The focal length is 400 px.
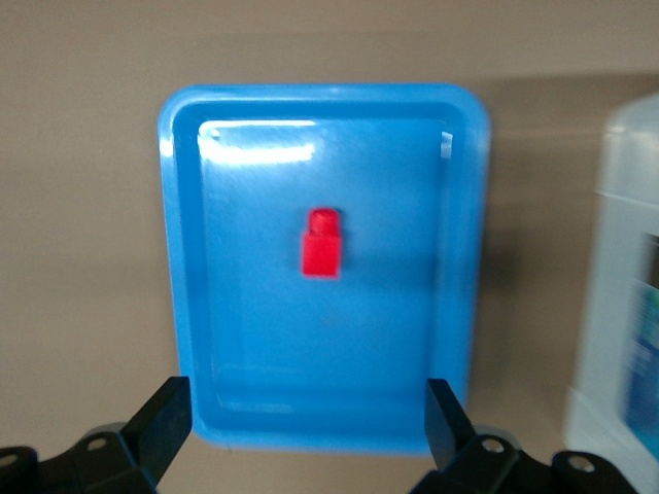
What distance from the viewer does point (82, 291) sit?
390 mm

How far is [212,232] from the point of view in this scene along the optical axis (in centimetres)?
36.7

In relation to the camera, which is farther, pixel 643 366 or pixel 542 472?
pixel 643 366

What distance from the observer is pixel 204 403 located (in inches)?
15.52

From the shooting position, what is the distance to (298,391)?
0.41 metres

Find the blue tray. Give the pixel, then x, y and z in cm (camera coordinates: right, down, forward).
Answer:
(248,329), at (-8.2, 7.7, 39.0)

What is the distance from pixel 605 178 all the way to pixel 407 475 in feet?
1.15

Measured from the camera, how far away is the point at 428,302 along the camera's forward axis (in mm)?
373

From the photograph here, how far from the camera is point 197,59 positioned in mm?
334

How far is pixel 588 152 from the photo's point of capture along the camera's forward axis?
1.101ft

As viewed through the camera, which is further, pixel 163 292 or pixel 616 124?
pixel 163 292

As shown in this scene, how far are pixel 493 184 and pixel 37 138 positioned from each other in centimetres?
40.8

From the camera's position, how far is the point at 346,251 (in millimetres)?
366

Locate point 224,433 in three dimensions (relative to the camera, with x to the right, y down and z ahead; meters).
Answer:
(-0.107, 0.180, 0.392)

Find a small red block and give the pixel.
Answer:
(321,244)

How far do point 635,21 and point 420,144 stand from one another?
0.613 feet

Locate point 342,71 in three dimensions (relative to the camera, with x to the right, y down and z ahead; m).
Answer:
(0.008, -0.149, 0.330)

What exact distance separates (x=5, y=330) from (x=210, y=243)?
0.787ft

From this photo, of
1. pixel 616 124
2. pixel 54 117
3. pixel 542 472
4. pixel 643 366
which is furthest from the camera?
pixel 54 117
